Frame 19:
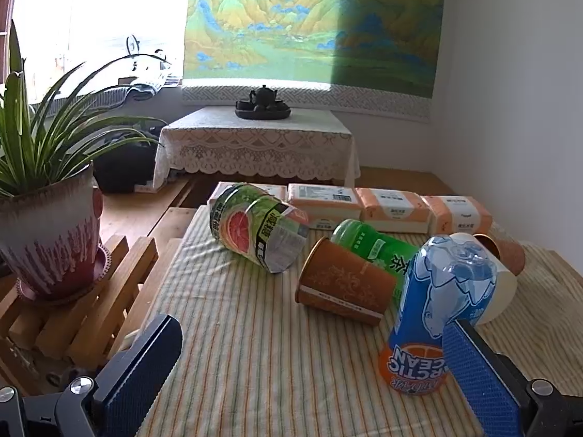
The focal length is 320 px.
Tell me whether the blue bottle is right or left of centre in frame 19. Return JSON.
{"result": "right"}
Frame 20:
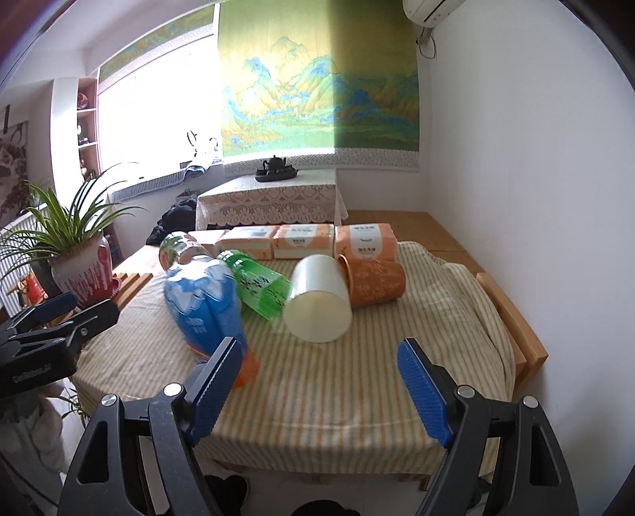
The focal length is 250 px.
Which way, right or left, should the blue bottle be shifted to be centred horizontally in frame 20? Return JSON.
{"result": "right"}
